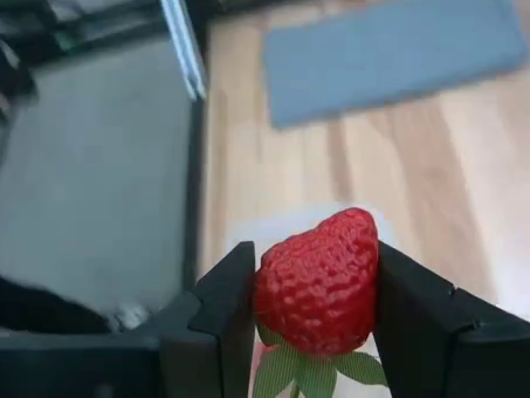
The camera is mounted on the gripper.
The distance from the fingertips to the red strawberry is 25 mm.
